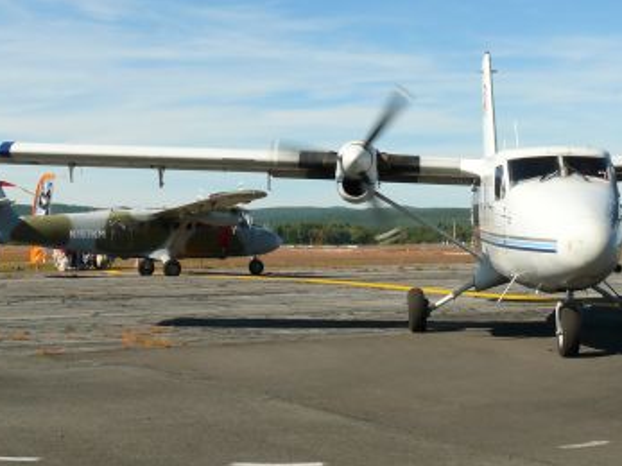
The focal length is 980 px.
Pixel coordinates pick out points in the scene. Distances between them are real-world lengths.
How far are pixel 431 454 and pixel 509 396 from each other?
3.37 m

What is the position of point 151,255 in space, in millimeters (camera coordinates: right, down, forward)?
(-7074, 995, 43203)

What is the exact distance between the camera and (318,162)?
20.5 meters

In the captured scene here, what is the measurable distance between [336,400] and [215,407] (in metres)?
1.46

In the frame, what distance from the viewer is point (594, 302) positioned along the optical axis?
1020 inches

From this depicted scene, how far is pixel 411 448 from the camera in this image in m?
8.59

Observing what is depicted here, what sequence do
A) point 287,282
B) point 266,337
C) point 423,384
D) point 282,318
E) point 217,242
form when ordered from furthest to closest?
point 217,242, point 287,282, point 282,318, point 266,337, point 423,384

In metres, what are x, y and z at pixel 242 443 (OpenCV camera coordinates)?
(-0.61, 1.88, 8.74)

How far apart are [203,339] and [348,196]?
4028mm

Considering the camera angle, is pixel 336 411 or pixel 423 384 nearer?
pixel 336 411

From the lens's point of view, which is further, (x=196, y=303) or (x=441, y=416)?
(x=196, y=303)

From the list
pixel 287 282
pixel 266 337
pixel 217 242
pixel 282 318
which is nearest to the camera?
pixel 266 337

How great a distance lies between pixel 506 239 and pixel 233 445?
875 centimetres

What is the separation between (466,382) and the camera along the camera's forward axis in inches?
497

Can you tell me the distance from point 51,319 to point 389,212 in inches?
303

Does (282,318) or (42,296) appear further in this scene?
(42,296)

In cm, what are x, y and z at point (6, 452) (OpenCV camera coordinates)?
(-258, 186, 824)

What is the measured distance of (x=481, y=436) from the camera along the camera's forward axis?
9.20 meters

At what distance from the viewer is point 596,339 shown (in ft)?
56.7

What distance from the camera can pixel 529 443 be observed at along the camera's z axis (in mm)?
8839

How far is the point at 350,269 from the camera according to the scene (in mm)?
51466

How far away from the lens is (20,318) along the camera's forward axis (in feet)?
70.6

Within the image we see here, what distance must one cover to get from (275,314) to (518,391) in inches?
457
